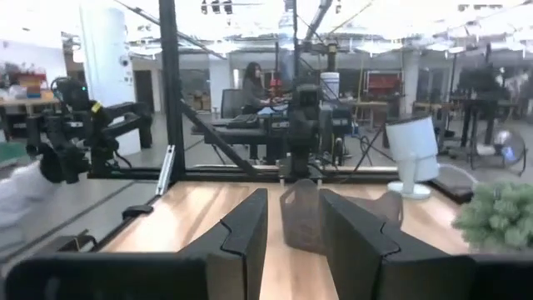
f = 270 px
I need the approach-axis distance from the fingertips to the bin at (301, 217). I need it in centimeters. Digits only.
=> 28.1
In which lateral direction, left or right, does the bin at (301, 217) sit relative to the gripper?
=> right
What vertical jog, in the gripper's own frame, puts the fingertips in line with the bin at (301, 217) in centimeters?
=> 19.9 down
